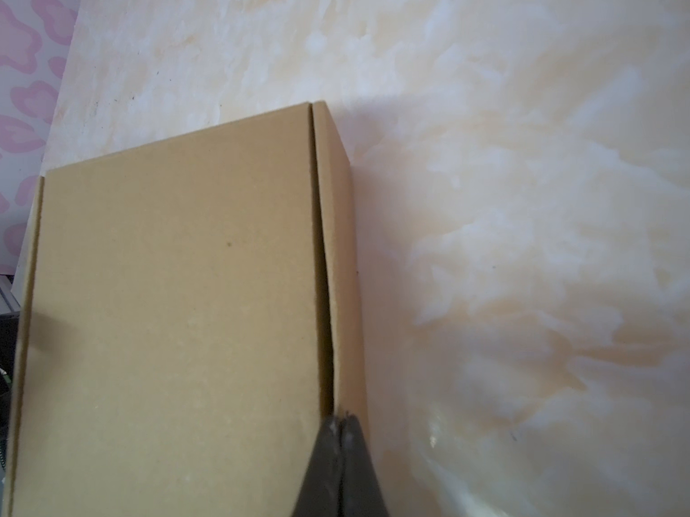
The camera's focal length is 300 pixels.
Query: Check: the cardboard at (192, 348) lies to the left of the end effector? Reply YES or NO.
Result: YES.
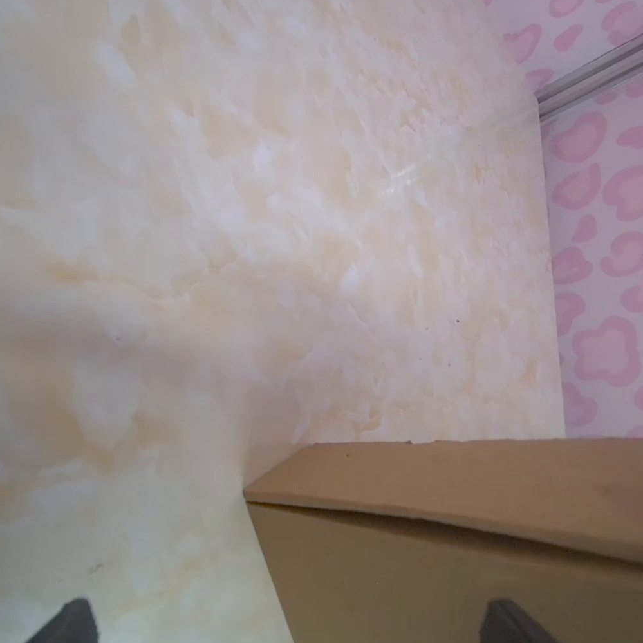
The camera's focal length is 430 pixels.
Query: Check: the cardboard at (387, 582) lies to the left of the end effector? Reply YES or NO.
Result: NO.
